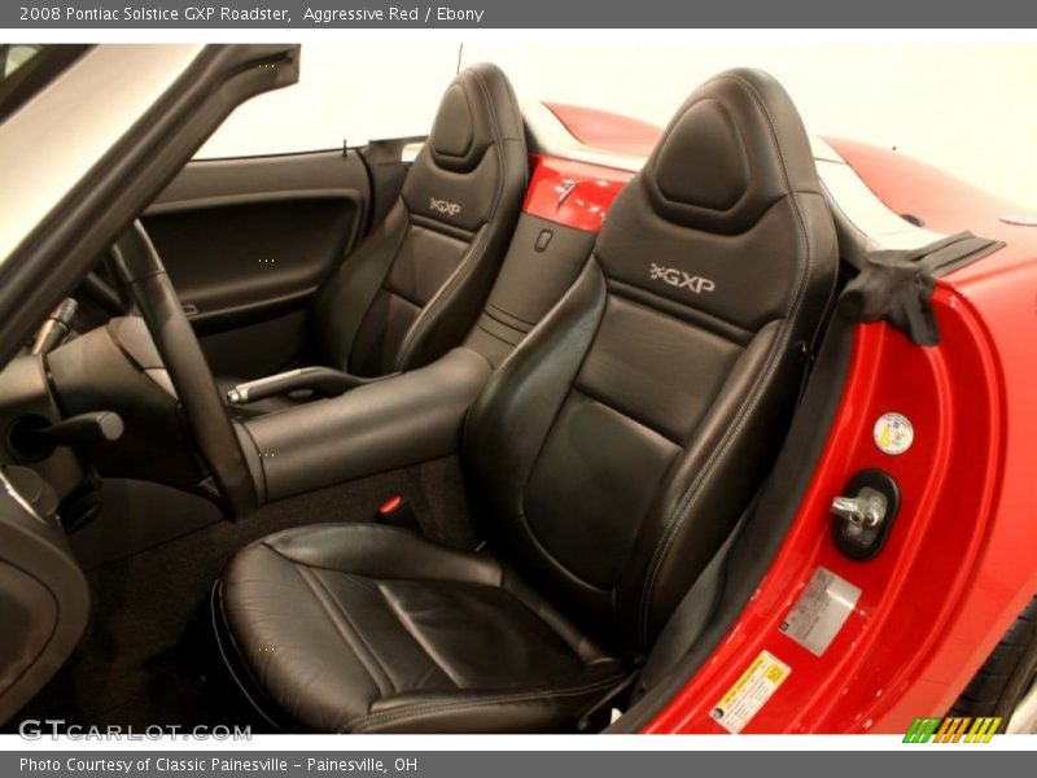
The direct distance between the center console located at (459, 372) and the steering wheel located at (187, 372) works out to 63.4 cm.
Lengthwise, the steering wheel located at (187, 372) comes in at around 35.7 cm.
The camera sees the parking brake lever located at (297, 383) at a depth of 163.3 cm.
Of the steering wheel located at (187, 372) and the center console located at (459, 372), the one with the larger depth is the center console.
